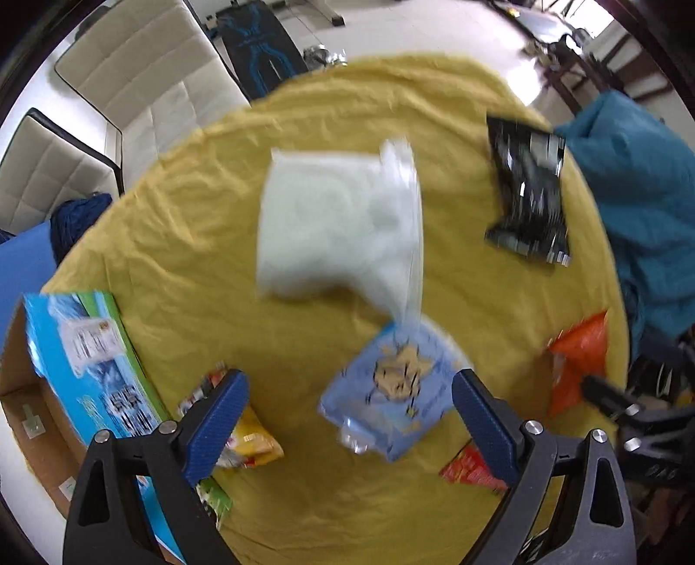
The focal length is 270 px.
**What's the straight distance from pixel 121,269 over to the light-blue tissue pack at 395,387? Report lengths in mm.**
around 247 millimeters

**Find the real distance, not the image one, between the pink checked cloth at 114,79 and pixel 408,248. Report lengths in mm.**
not found

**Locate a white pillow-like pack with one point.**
334,221

